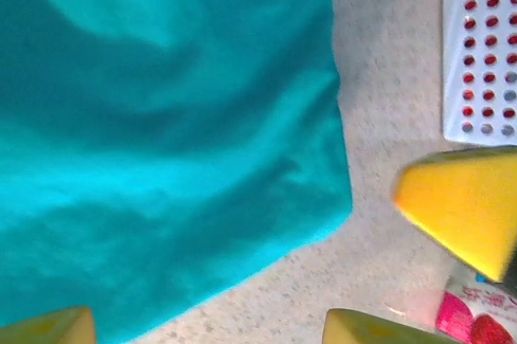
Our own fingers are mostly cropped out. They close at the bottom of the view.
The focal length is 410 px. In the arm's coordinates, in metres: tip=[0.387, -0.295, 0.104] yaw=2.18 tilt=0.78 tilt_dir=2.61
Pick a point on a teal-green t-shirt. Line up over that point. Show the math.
Teal-green t-shirt: pixel (96, 116)
Where the gripper would land: (67, 246)
Offset right in the picture ≈ 0.013 m
Offset up in the picture ≈ 0.046 m
Picture right, in the arm's axes = (cos(yaw), sin(yaw)) = (cos(2.18), sin(2.18)) = (-0.572, 0.820)
Picture up, in the arm's axes = (-sin(yaw), cos(yaw)) = (-0.820, -0.572)
Move = offset right * picture right + offset up * picture up = 0.013 * (-0.572, 0.820) + 0.046 * (-0.820, -0.572) = (-0.045, -0.016) m
Target = tip + move = (0.387, -0.295) + (-0.045, -0.016) = (0.342, -0.311) m
Length of the move = sqrt((-0.045)^2 + (-0.016)^2) = 0.048 m
Lined up already (within 0.02 m)? 0.048 >= 0.02, so no
